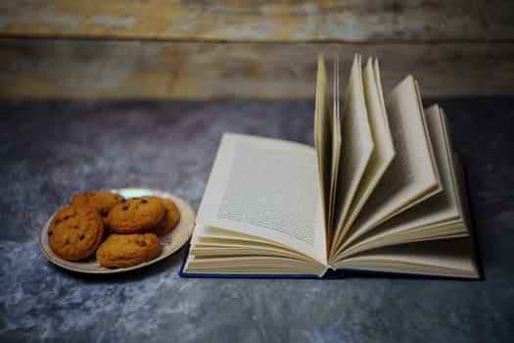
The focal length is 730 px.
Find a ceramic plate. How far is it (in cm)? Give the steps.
Location: (166, 239)
Endpoints: (49, 259), (194, 216)
Span in pixels = sqrt((194 - 49)^2 + (259 - 216)^2) = 151 px
Actual span: about 15.6 cm
Distance from the camera = focal length * actual span / span in pixels = 730 * 15.6 / 151 = 75.4 cm
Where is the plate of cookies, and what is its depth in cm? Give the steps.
Location: (116, 229)
Endpoints: (39, 243), (194, 218)
Span in pixels = sqrt((194 - 39)^2 + (243 - 218)^2) = 157 px
Actual span: about 15.6 cm
Distance from the camera = focal length * actual span / span in pixels = 730 * 15.6 / 157 = 72.5 cm
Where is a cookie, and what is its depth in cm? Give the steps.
Location: (128, 249)
Endpoints: (96, 255), (160, 243)
Span in pixels = sqrt((160 - 96)^2 + (255 - 243)^2) = 65 px
Actual span: about 6.3 cm
Distance from the camera = focal length * actual span / span in pixels = 730 * 6.3 / 65 = 70.8 cm
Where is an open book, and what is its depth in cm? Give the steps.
Location: (340, 192)
Endpoints: (196, 224), (457, 166)
Span in pixels = sqrt((457 - 196)^2 + (224 - 166)^2) = 267 px
Actual span: about 25.8 cm
Distance from the camera = focal length * actual span / span in pixels = 730 * 25.8 / 267 = 70.5 cm
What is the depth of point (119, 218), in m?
0.733
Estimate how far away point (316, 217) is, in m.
0.751
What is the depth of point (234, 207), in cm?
73.7
